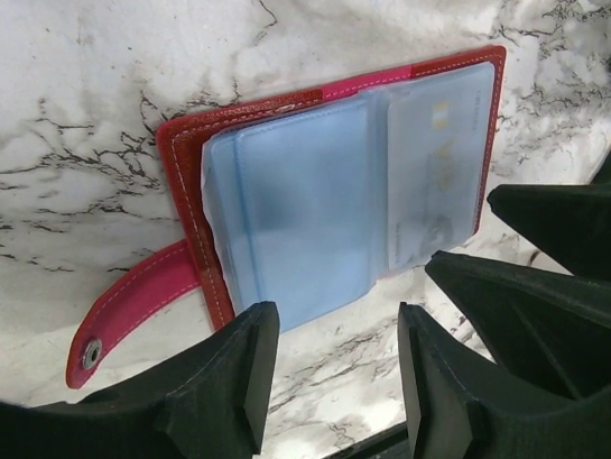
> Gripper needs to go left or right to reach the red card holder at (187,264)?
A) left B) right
A)
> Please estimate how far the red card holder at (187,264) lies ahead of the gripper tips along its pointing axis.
1.9 centimeters
